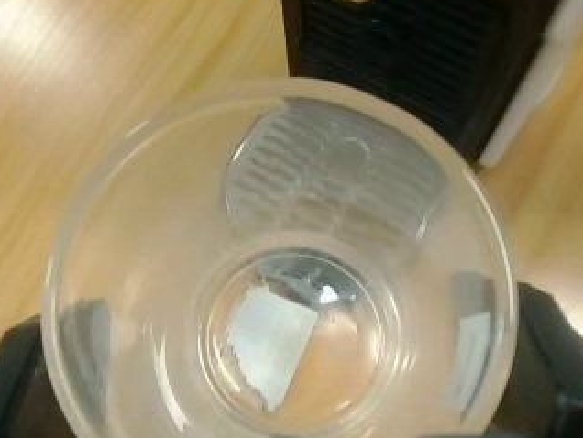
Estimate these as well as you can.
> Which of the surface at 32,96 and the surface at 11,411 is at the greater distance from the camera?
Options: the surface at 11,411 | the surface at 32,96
the surface at 32,96
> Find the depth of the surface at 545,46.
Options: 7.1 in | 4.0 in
7.1 in
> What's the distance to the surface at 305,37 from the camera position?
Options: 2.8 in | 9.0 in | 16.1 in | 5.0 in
9.0 in
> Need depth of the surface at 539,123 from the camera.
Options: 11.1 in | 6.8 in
11.1 in
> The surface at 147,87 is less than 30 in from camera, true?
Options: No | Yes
Yes
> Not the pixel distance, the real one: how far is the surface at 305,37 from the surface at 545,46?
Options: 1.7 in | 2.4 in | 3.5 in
3.5 in
